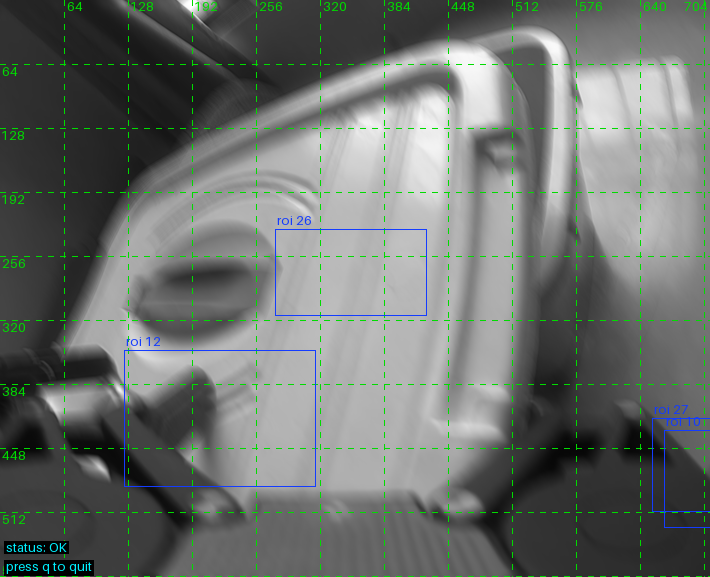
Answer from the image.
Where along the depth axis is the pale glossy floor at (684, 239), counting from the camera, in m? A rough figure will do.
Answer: 0.26 m
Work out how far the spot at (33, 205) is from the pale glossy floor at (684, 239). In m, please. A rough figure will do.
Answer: 1.72 m
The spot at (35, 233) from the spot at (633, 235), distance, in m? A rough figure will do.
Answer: 1.65 m
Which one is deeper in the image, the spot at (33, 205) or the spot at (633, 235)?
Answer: the spot at (33, 205)
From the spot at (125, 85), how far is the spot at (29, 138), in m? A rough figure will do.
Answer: 0.57 m
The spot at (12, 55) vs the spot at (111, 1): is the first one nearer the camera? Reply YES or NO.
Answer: NO
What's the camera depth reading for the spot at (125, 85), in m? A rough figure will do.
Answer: 0.98 m
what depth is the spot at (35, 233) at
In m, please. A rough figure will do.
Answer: 1.20 m
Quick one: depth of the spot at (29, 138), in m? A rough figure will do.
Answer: 1.15 m
